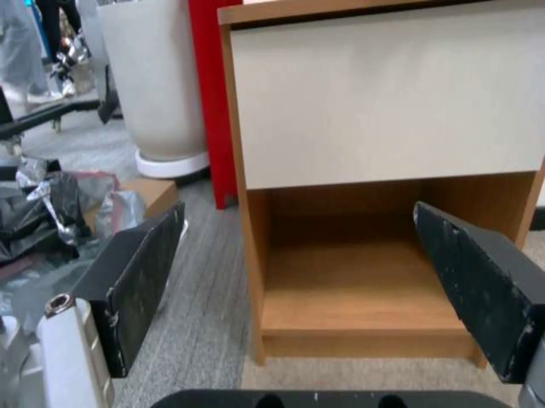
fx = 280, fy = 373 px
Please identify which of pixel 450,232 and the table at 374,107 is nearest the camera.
Pixel 450,232.
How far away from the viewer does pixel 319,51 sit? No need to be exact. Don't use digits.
Twelve inches.
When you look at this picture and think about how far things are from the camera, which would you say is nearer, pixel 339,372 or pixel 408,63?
Pixel 408,63.
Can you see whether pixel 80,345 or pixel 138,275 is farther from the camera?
Pixel 138,275.
